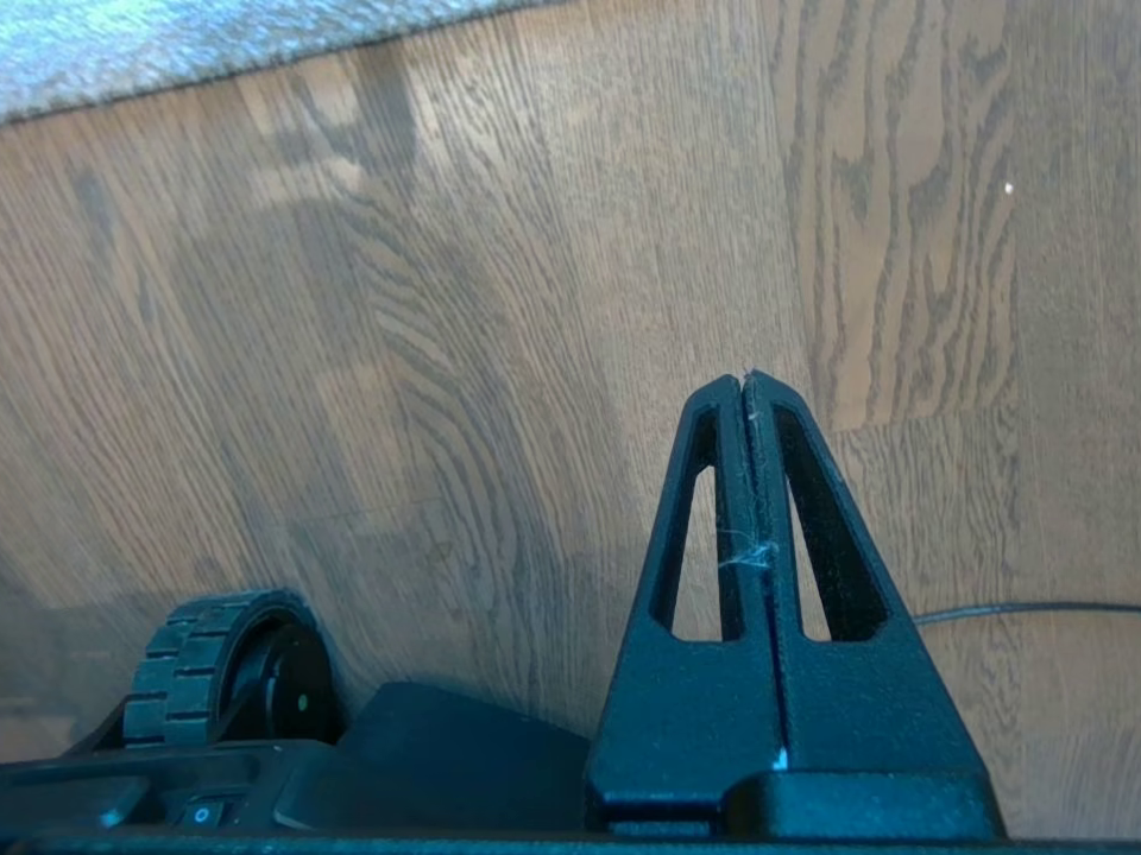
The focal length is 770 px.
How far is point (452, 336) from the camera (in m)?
0.464
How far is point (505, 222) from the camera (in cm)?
43.4
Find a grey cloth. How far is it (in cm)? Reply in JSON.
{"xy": [20, 57], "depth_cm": 39.4}
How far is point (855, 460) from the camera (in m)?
0.492
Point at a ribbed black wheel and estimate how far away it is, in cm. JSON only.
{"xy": [216, 627], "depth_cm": 46.6}
